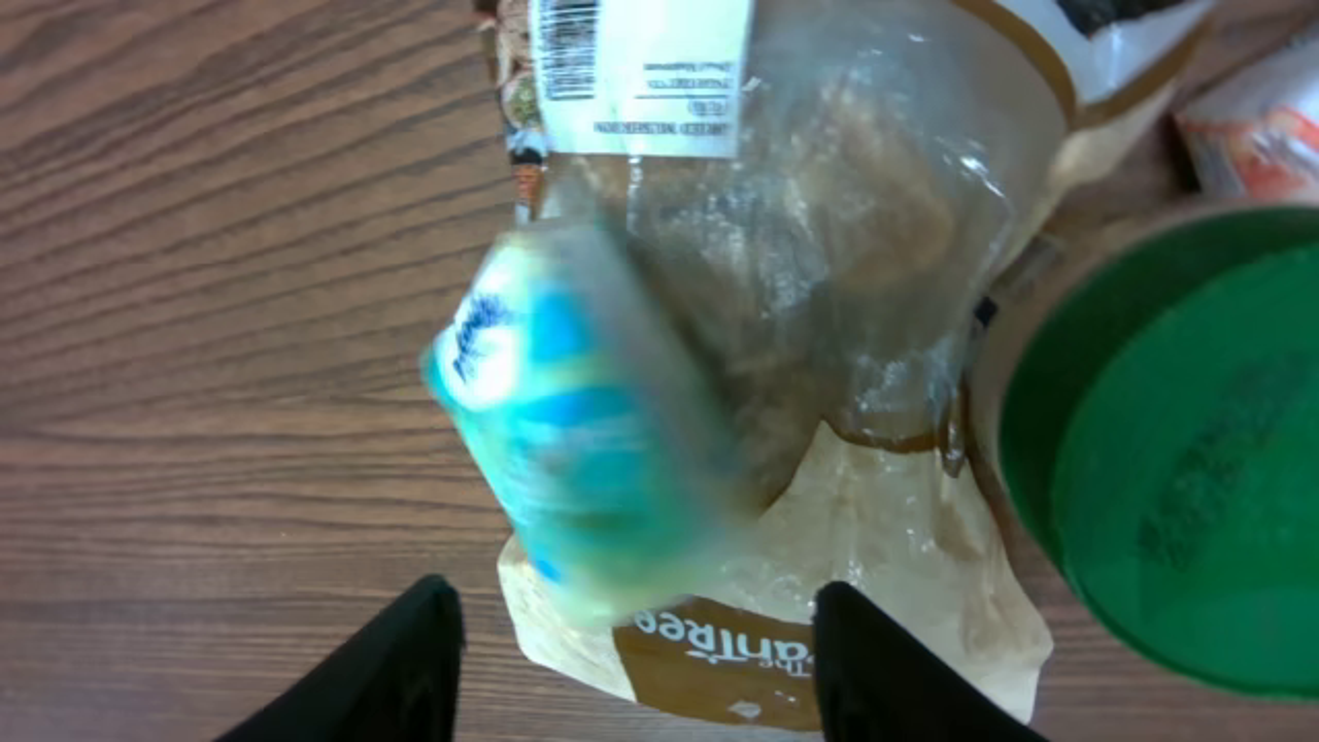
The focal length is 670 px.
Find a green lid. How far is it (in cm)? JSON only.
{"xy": [1165, 382], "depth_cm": 8.5}
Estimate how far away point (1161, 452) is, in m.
0.087
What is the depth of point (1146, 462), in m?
0.088
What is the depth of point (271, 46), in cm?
17.7
